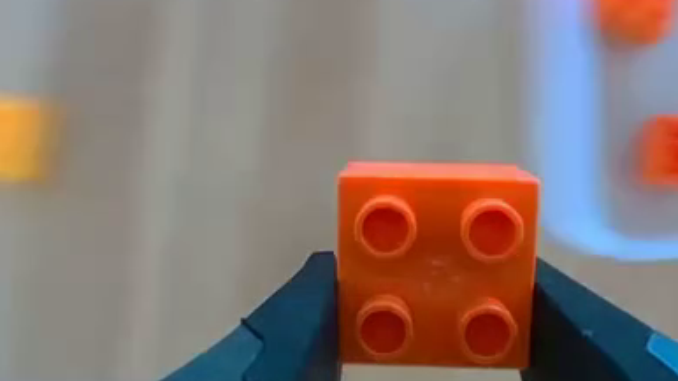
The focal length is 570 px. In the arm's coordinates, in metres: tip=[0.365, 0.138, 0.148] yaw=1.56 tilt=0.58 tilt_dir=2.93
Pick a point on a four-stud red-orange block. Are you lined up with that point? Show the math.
Four-stud red-orange block: at (436, 220)
Spot straight below the gripper: (432, 283)
Error right in the picture ≈ -0.004 m
Error up in the picture ≈ 0.008 m
Picture right, in the arm's axes = (cos(yaw), sin(yaw)) = (cos(1.56), sin(1.56)) = (0.011, 1.000)
Picture up, in the arm's axes = (-sin(yaw), cos(yaw)) = (-1.000, 0.011)
Move = error right * picture right + error up * picture up = -0.004 * (0.011, 1.000) + 0.008 * (-1.000, 0.011) = (-0.008, -0.004) m
Target = tip + move = (0.365, 0.138) + (-0.008, -0.004) = (0.357, 0.134) m
Distance to move = sqrt((-0.008)^2 + (-0.004)^2) = 0.009 m
Lined up (within 0.02 m)? 0.009 < 0.02, so yes
